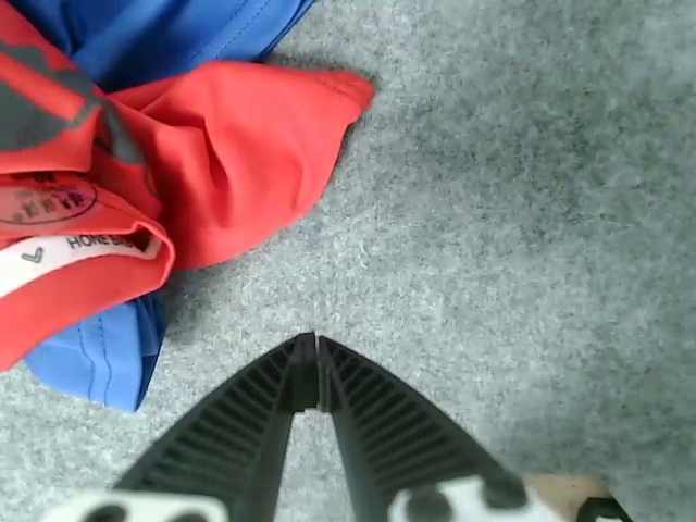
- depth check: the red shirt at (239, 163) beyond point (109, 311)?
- Yes
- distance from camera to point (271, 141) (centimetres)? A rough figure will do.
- 18 cm
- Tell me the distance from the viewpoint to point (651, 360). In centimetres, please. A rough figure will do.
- 20 cm
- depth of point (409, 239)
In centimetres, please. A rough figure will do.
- 20 cm
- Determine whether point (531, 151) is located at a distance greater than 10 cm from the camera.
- Yes
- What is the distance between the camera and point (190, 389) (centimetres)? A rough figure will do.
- 22 cm
